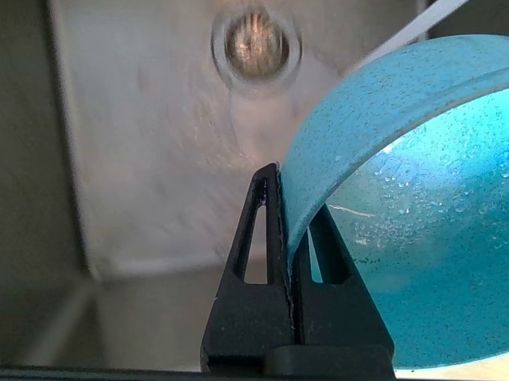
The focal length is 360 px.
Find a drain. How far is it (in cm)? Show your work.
Location: (255, 40)
Endpoints: (212, 49), (300, 49)
Size in pixels = 300 - 212 = 88 px
True size ≈ 11.3 cm
Distance from the camera = focal length × true size / size in pixels = 360 × 11.3 / 88 = 46.2 cm
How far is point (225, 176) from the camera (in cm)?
45.9
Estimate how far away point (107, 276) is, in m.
0.441
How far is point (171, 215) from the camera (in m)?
0.451
